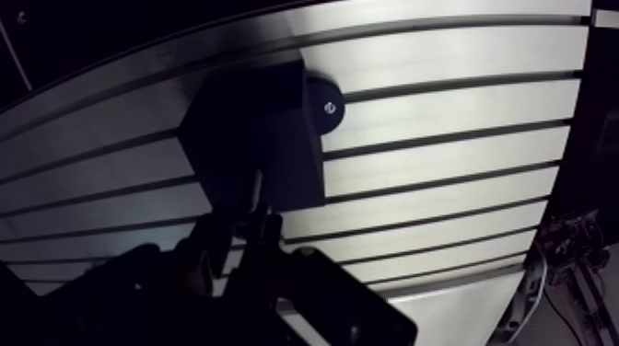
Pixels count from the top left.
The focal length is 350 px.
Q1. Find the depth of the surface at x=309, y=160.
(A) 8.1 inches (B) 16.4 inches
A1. A

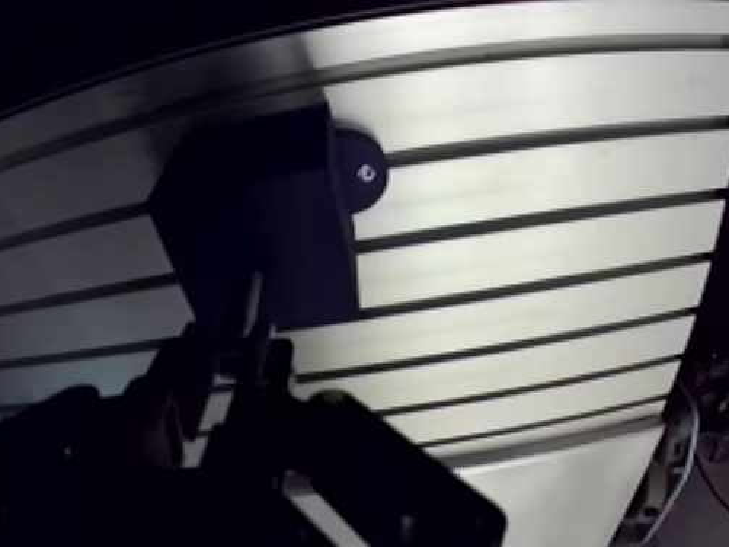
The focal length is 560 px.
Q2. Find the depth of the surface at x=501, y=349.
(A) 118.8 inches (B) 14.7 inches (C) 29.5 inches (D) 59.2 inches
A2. B

